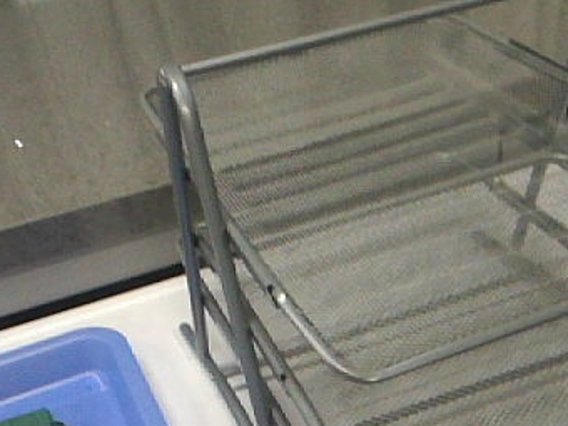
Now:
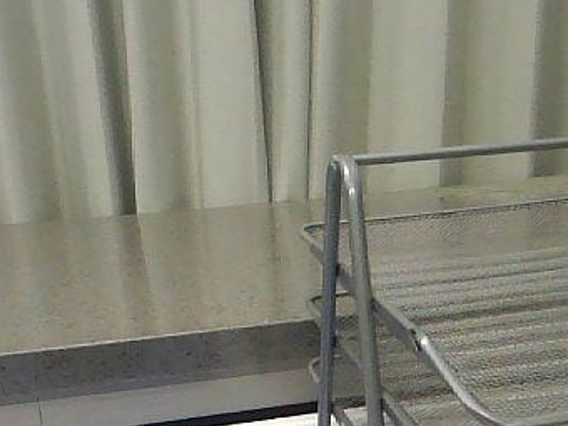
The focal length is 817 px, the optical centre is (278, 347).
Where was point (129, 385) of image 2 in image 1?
out of view
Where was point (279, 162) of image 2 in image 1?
out of view
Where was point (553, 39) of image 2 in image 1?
out of view
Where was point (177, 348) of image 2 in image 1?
[32, 234]
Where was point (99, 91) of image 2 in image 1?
out of view
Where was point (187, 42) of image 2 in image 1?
out of view
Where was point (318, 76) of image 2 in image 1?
out of view
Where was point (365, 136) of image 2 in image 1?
out of view
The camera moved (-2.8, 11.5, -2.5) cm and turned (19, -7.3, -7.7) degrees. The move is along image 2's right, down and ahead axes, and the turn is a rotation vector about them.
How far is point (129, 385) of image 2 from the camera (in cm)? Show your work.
Same point in image 1: out of view, so can't triangulate
Estimated depth ≈ 72.6 cm
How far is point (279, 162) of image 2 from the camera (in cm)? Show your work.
Same point in image 1: out of view, so can't triangulate
Estimated depth ≈ 119.8 cm
